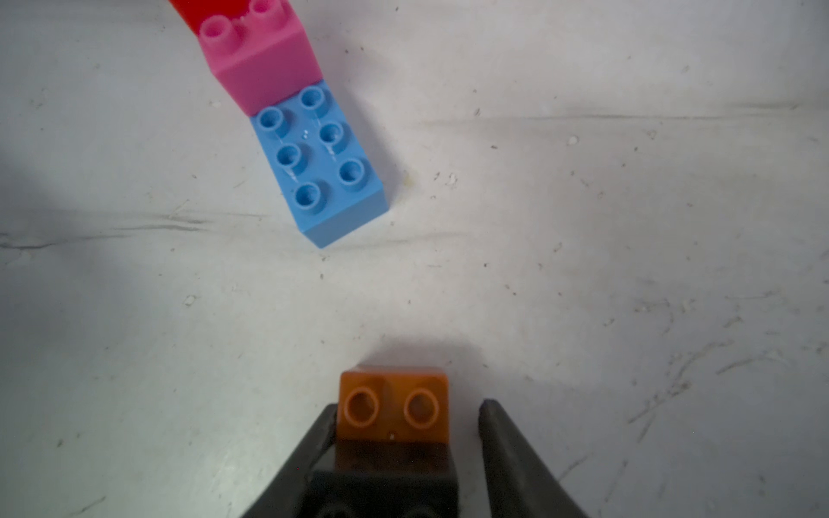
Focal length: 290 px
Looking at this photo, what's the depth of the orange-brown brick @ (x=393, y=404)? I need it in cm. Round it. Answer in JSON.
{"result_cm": 8}
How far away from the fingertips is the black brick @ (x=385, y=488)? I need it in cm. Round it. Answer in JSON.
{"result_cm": 3}
